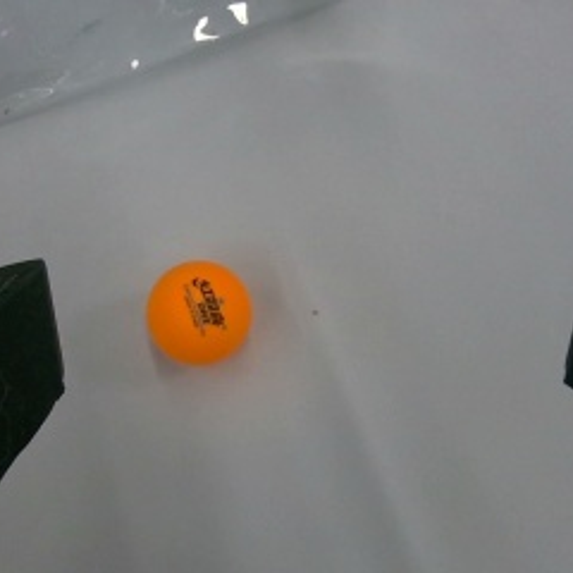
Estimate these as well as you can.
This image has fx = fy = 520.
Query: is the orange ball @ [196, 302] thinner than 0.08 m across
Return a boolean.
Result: True
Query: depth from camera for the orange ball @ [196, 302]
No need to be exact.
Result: Roughly 0.18 m.
